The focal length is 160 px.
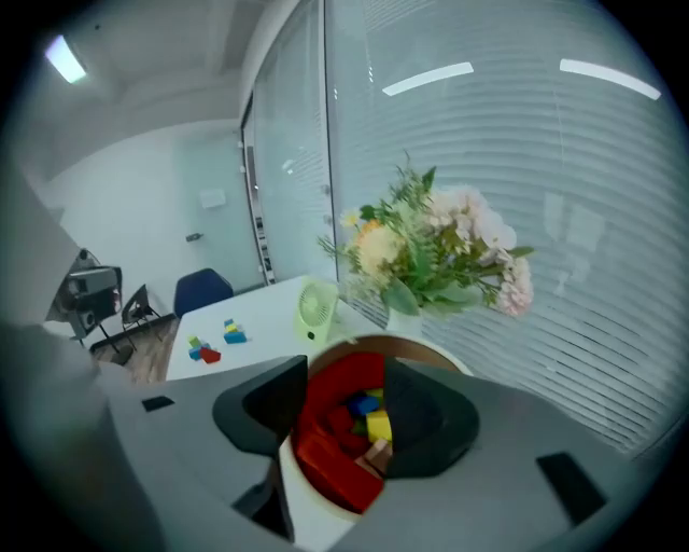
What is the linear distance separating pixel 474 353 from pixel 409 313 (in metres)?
0.284

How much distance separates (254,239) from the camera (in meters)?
2.099

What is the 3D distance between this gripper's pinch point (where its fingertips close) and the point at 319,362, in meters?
0.075

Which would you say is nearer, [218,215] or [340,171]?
[340,171]

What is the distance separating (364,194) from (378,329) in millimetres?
365

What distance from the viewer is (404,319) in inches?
7.83

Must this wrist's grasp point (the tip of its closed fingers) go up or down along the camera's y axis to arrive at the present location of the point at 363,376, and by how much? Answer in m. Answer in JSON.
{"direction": "down", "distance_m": 0.080}

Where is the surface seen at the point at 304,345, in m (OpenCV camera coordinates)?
(-0.108, 0.180, 0.402)

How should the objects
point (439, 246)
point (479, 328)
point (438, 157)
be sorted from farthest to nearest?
1. point (479, 328)
2. point (438, 157)
3. point (439, 246)

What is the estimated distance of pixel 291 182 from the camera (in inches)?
27.09

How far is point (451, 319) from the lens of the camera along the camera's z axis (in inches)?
12.06

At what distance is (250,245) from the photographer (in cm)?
208.6

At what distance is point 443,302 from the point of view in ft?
0.484

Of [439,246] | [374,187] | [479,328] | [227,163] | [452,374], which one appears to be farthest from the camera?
[227,163]

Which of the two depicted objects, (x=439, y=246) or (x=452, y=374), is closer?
(x=452, y=374)

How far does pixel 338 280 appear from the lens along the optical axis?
1.950 feet

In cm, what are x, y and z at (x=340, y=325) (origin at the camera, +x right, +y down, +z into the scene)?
(-1.4, 14.2, 47.0)

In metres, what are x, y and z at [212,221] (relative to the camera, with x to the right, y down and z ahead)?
(-1.690, -0.705, 1.683)

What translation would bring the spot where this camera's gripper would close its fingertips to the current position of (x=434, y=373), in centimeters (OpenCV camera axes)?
(4.9, -0.8, -4.2)

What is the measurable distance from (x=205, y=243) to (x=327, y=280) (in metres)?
2.076

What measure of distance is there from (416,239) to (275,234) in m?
1.166

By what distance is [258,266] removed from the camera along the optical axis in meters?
2.259

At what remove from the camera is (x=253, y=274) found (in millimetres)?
2239

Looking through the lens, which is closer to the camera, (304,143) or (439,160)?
(439,160)

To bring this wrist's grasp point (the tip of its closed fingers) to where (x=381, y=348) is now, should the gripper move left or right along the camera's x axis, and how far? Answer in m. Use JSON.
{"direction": "right", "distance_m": 0.052}

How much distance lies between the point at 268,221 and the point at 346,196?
0.995 m

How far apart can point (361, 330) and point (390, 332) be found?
0.908 ft
